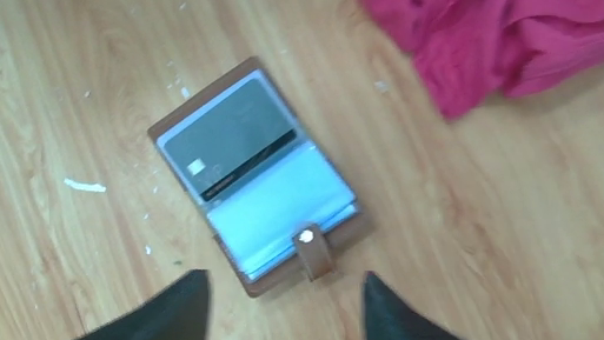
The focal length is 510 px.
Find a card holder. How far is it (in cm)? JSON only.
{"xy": [273, 195], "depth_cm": 36.9}
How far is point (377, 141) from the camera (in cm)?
38.7
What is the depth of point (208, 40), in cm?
39.9
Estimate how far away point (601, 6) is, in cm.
35.1
